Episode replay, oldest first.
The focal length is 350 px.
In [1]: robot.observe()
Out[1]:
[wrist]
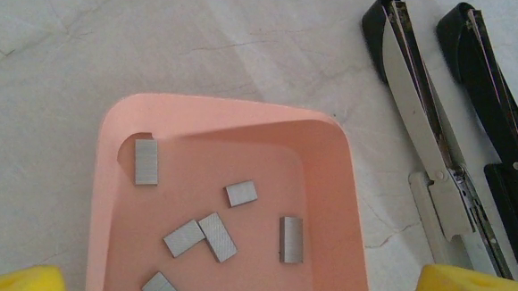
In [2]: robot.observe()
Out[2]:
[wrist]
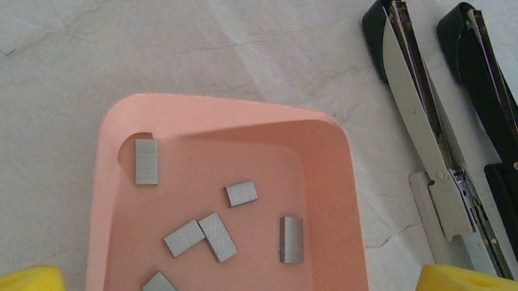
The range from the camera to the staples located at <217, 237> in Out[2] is 0.195 metres.
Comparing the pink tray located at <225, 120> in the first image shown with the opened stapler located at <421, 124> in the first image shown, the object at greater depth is the opened stapler.
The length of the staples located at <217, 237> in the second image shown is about 0.026 metres.
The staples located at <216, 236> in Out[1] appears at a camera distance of 0.194 metres.
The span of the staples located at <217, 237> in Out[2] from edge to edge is 0.012 metres.
